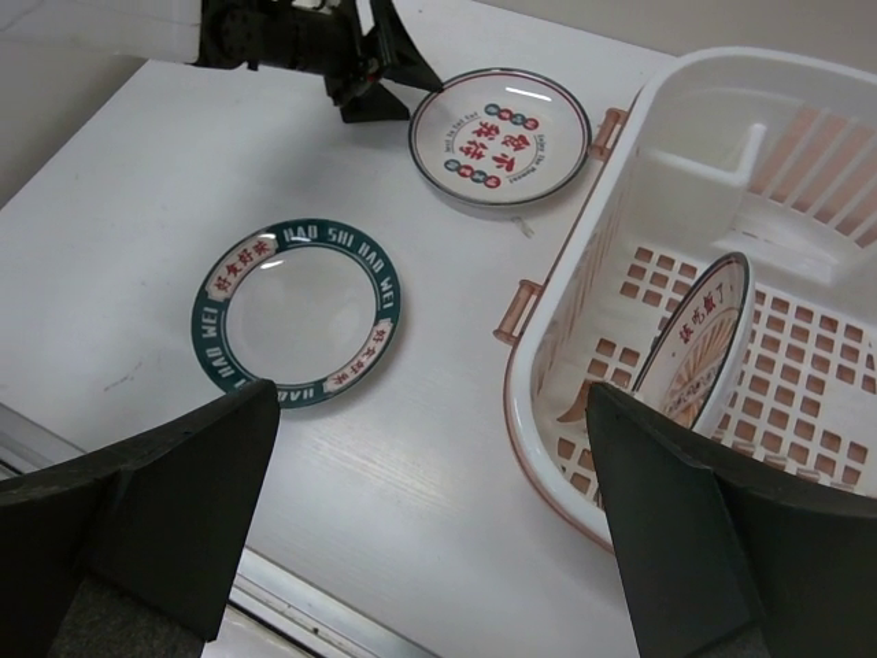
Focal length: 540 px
For the fingertips to be even with the dish rack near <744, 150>, the arm must advance 33 centimetres.
The straight-line distance between the gripper tips and the lettered plate near <699, 336> is 29 centimetres.
The lateral correction needed for the dish rack is to the right.
